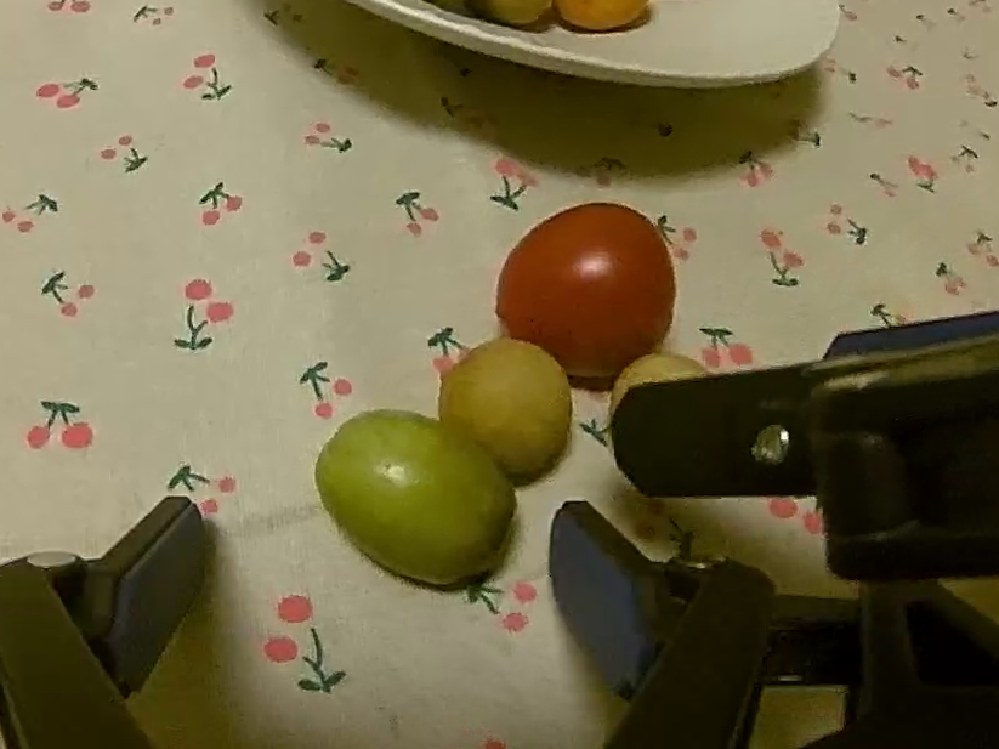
> Mirror the photo across its vertical centre line. From the red tomato at pixel [589, 285], which way is the green fruit at pixel [421, 499] now, right or left?
right
> In this photo, which way should my eyes move to go from the red tomato at pixel [589, 285] to the green fruit at pixel [421, 499], left or right?
left
> A scan reads the image's pixels row by row starting from the top. Which does it reach first, the red tomato at pixel [589, 285] or the green fruit at pixel [421, 499]?
the red tomato
